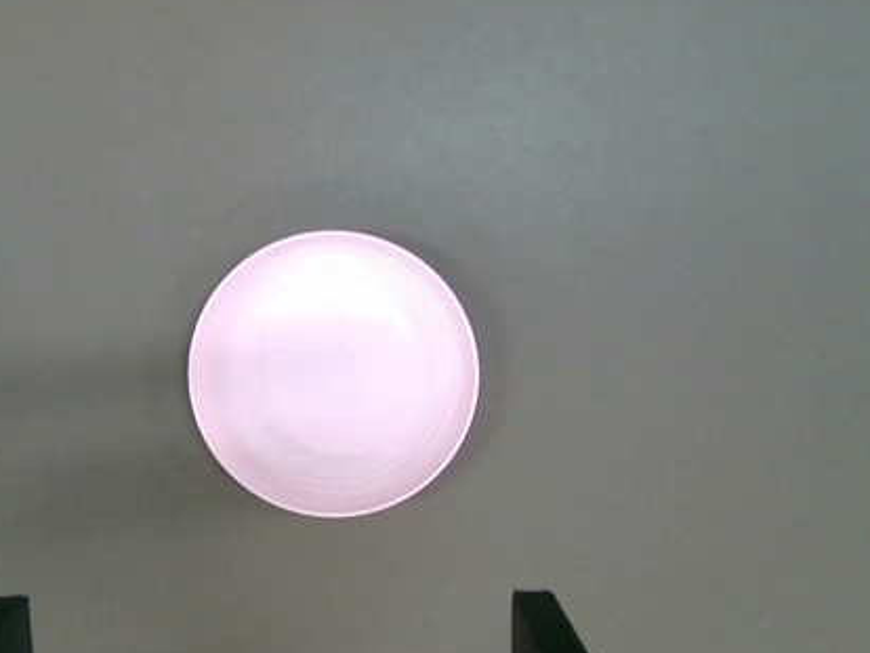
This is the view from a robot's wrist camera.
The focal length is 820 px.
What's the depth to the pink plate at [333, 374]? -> About 57.0 centimetres.
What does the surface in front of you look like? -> It is a plain, smooth grey surface.
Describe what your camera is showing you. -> A single pale pink round dish sits on a plain grey surface, with two dark gripper tips showing at the bottom edge.
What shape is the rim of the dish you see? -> Round, like a circle.
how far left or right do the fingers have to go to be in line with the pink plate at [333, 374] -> Roughly 1.9 centimetres right.
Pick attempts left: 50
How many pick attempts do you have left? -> I have 50 pick attempts left.
